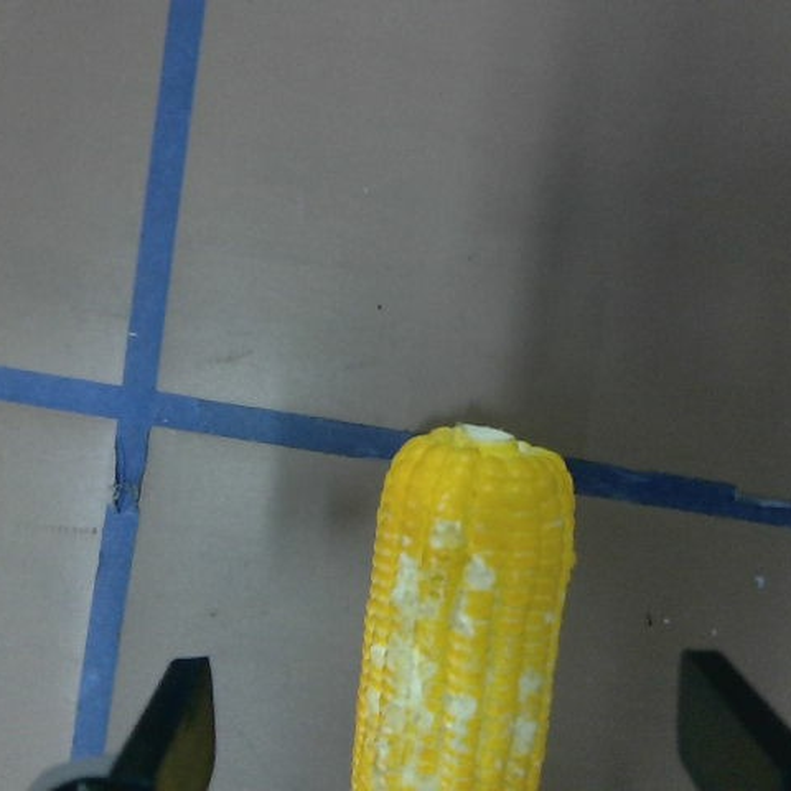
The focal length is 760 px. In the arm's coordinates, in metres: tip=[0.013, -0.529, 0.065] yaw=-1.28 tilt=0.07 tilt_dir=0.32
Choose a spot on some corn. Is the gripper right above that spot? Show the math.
Corn: at (472, 561)
Going straight down, the gripper lands at: (434, 642)
Error right in the picture ≈ 0.009 m
Error up in the picture ≈ 0.020 m
Picture right, in the arm's axes = (cos(yaw), sin(yaw)) = (cos(-1.28), sin(-1.28)) = (0.287, -0.958)
Picture up, in the arm's axes = (-sin(yaw), cos(yaw)) = (0.958, 0.287)
Move = error right × picture right + error up × picture up = 0.009 × (0.287, -0.958) + 0.020 × (0.958, 0.287) = (0.022, -0.003) m
Goal = tip + move = (0.013, -0.529) + (0.022, -0.003) = (0.035, -0.532) m
Length of the move = √(0.022² + (-0.003)²) = 0.022 m
Lined up (within 0.02 m)? 0.022 ≥ 0.02, so no
